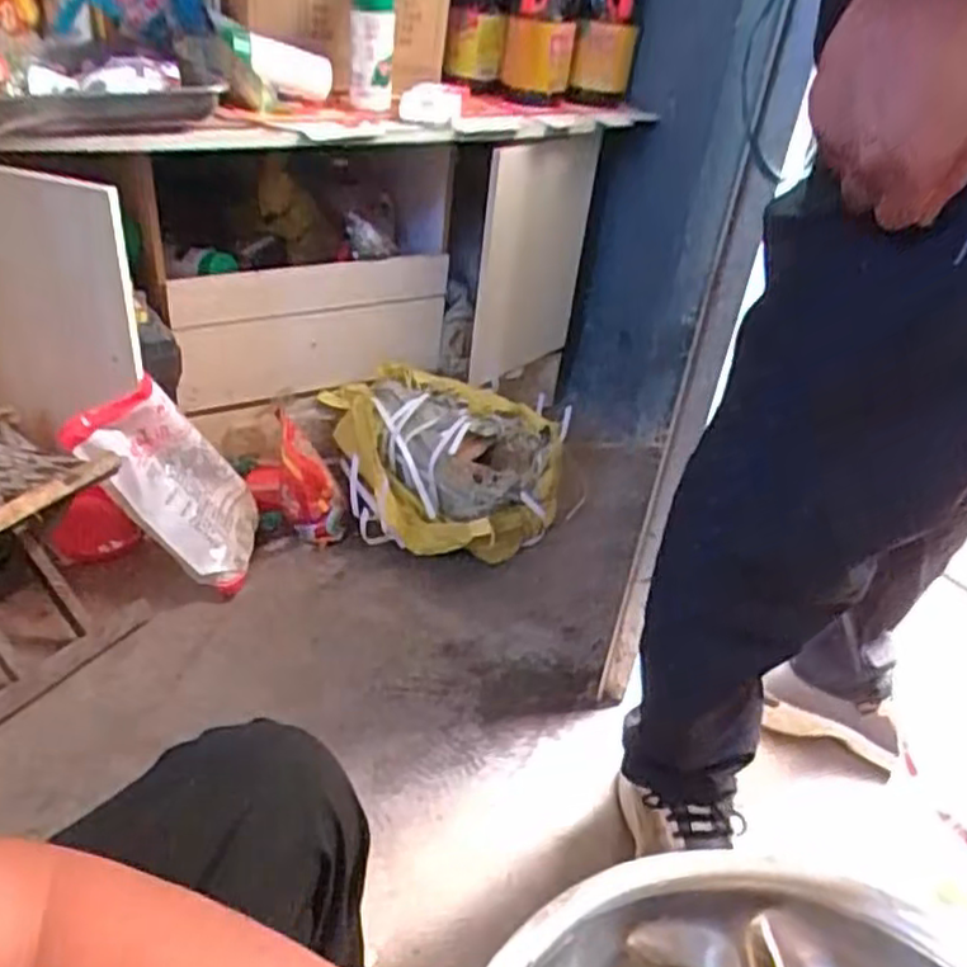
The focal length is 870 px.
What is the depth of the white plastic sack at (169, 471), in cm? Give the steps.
Edge pixels: (75, 415), (240, 587)
Physical span ≈ 31.9 cm
Apparent span = √((240 - 75)² + (587 - 415)²) = 238 px
Distance from the camera = focal length × physical span / apparent span = 870 × 31.9 / 238 = 116.6 cm
